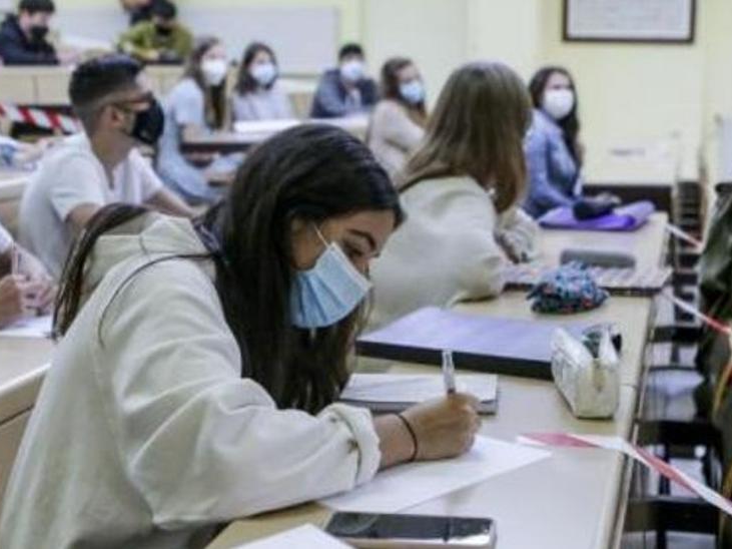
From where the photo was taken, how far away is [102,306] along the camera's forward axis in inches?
49.2

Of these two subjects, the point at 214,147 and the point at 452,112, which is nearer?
the point at 452,112

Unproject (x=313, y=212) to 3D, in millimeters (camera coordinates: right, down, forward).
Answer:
(-59, -70, 1357)

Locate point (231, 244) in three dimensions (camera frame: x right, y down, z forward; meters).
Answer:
(-0.15, -0.03, 1.35)

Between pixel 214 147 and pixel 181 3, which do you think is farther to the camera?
pixel 181 3

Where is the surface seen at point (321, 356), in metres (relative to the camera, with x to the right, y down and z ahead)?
(-0.06, 0.11, 1.53)

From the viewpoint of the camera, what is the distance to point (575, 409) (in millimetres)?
1582

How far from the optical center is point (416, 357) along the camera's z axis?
1879 millimetres

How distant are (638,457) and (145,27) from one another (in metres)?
6.58

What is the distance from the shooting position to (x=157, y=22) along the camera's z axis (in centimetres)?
763

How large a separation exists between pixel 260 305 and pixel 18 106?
3.86 m

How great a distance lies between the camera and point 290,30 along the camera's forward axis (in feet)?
27.4

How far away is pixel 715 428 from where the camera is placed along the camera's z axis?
2.10 metres

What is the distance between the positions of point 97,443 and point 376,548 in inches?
12.6

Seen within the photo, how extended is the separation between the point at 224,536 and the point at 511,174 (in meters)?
1.60

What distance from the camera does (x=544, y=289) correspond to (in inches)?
89.1

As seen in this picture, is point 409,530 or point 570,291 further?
point 570,291

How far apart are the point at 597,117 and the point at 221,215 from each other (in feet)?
20.5

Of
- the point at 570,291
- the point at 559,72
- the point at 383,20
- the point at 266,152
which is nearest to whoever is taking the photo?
the point at 266,152

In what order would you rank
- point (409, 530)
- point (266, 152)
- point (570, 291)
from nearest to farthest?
point (409, 530), point (266, 152), point (570, 291)

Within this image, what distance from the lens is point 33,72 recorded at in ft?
18.0

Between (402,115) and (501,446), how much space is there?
382cm

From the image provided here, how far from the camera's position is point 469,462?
4.52ft
